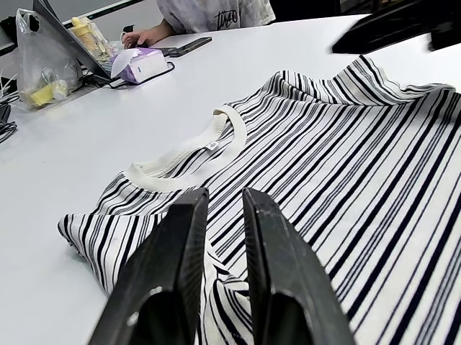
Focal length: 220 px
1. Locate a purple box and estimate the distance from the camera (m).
[141, 65], 0.539 meters
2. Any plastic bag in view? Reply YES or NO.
YES
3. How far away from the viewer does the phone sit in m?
From the viewpoint of this photo, the phone is 0.718 meters away.
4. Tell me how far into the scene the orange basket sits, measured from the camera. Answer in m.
I can't spot any orange basket.
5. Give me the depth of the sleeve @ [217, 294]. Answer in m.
The depth of the sleeve @ [217, 294] is 0.129 meters.
